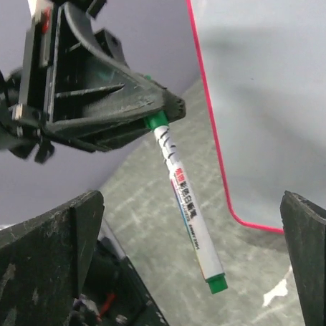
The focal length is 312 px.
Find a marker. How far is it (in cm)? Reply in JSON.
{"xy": [196, 231], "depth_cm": 16.1}
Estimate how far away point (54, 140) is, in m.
0.22
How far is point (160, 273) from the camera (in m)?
0.47
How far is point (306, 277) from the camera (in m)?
0.11
